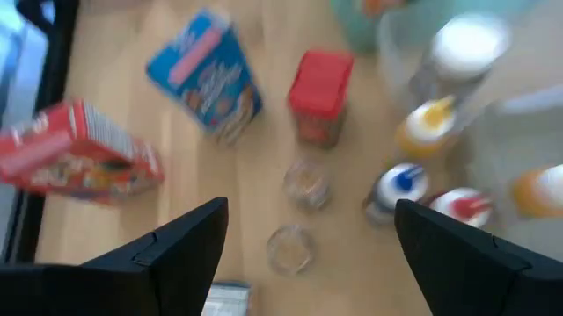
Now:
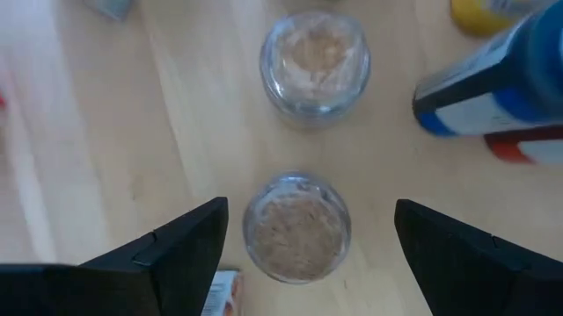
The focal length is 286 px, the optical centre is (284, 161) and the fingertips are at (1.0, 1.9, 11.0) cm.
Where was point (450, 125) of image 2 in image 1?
[372, 215]
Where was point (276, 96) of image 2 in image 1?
[289, 194]
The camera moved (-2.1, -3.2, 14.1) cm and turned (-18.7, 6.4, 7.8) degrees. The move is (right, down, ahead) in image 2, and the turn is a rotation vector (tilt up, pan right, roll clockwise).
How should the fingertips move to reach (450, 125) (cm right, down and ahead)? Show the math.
In image 1: (372, 215)
Lens distortion: small
Without the rotation = (372, 215) rotated by (18.7, -6.4, -7.8) degrees = (338, 111)
Shift in x = 338 − 450 = -112 px
Pixels from centre = 338 − 284 = 54 px
Depth = (focal length × move right − pixels from centre × move ahead) / shift = (286 × (-2.1) − 54 × 14.1) / (-112) = (-600.6 − 761.4) / (-112) = -1362 / (-112) = 12.2 cm
Right of the camera = (x − centre x) × depth / focal length = (450 − 284) × 12.2 / 286 = 7.1 cm
Down from the camera = (y − centre y) × depth / focal length = (125 − 161) × 12.2 / 286 = -1.5 cm
From the fingertips = (right, down, depth) − fingertips = (7.1, -1.5, 12.2) − (1.0, 1.9, 11.0) = (6.1, -3.4, 1.2) cm
Would the fingertips close on that exact spot? no
